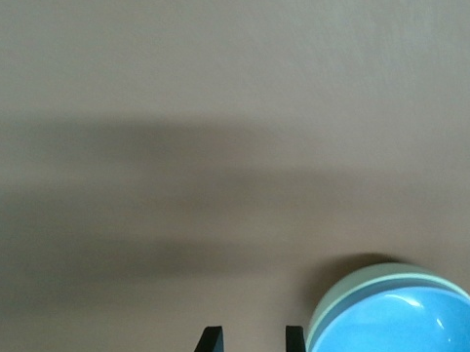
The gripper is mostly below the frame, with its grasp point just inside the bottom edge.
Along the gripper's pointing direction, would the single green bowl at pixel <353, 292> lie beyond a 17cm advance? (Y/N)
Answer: N.
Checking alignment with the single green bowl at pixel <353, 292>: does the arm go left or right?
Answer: Right.
